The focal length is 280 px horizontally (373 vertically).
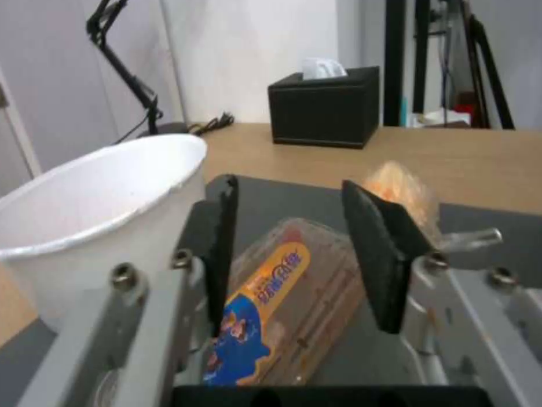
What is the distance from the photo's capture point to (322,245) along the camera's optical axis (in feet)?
0.845

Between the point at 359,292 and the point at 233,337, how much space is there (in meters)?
0.104

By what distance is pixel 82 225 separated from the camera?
367 mm

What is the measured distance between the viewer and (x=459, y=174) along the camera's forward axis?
39.6 cm

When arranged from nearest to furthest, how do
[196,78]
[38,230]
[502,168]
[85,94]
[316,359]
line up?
[316,359]
[38,230]
[502,168]
[196,78]
[85,94]

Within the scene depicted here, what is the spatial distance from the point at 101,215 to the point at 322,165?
34.5 cm

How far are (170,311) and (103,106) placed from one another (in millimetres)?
1204

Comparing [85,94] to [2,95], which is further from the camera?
[85,94]

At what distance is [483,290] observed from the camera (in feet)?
0.224

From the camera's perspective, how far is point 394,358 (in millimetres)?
204

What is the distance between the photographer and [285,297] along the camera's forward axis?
0.726 ft

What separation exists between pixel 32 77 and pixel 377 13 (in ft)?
3.435

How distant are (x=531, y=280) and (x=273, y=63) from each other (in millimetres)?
605

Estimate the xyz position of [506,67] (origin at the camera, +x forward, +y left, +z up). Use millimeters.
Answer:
(2083, -1765, 762)

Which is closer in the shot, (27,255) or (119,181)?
(27,255)

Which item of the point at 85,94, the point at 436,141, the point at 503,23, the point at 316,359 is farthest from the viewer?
the point at 503,23

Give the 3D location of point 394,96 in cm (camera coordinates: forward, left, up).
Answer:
(70.2, -30.9, 20.2)

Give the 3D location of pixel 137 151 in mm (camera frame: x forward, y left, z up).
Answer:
(403, 192, 57)

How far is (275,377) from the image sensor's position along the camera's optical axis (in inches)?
7.21

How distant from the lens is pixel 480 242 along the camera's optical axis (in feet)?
0.915

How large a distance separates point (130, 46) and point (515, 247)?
1040 millimetres

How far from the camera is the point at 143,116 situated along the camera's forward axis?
999 millimetres

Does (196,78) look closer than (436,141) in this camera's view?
No
